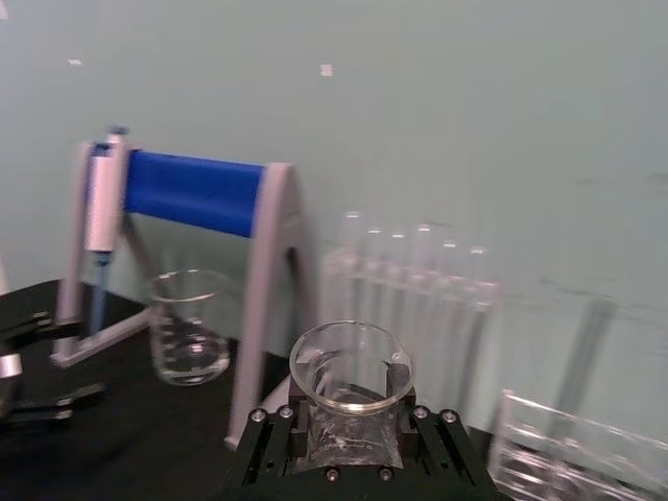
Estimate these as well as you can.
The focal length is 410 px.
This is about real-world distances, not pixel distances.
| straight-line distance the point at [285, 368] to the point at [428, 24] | 42.2 centimeters |
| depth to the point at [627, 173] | 32.0 centimeters |
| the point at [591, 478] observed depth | 36.9 centimeters |
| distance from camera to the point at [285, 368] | 53.7 centimeters |
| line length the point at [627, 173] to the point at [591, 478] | 27.2 centimeters |
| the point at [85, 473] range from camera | 37.0 centimeters |
